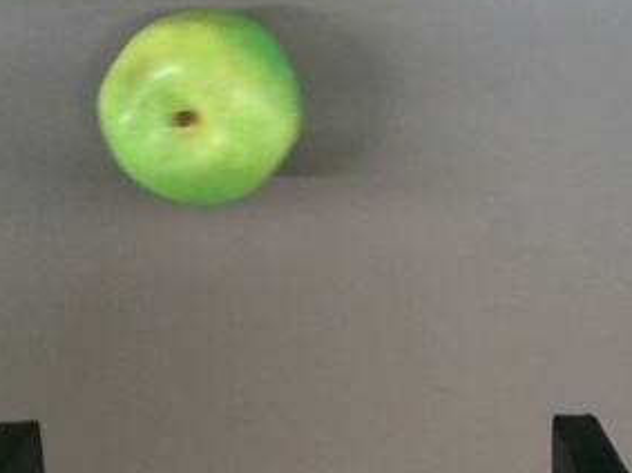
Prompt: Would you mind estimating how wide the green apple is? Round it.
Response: 0.08 m

